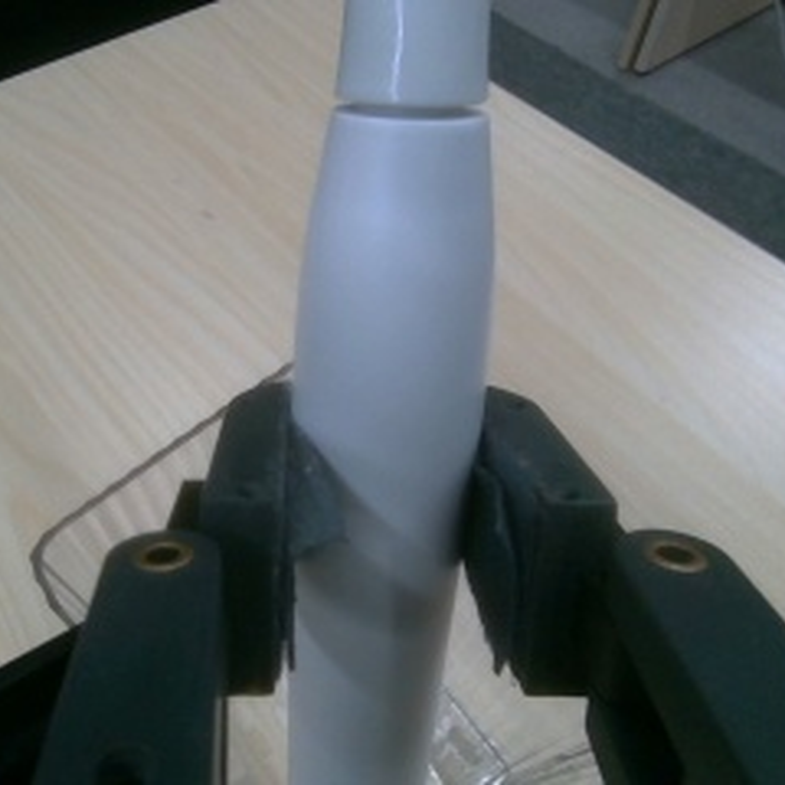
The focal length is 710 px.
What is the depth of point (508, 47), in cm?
158.2
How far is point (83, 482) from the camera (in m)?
0.283
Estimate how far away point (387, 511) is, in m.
0.084
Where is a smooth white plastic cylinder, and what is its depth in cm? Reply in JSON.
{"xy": [400, 243], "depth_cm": 7.6}
